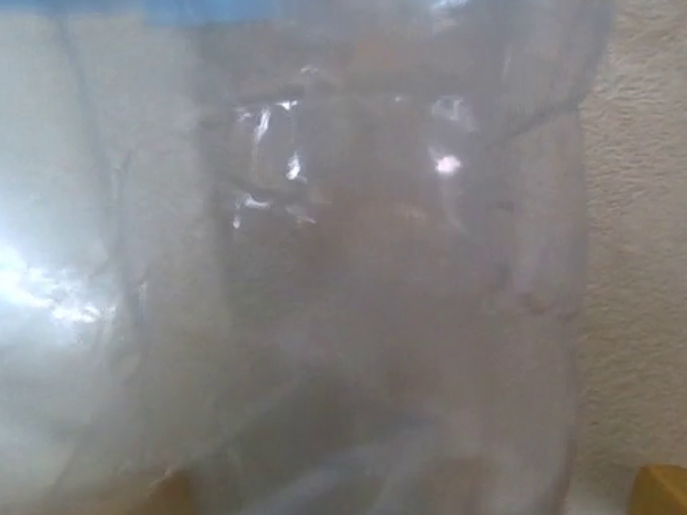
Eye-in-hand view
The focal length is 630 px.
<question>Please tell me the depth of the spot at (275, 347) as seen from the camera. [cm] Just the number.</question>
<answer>8.5</answer>
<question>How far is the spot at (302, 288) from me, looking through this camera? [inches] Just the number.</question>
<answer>3.3</answer>
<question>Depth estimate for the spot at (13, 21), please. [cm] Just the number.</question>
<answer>7.8</answer>
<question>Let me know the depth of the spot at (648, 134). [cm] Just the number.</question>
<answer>7.6</answer>
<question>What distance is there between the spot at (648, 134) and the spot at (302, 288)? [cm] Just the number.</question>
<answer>4.9</answer>
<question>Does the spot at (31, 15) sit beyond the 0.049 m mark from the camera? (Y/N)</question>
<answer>Y</answer>
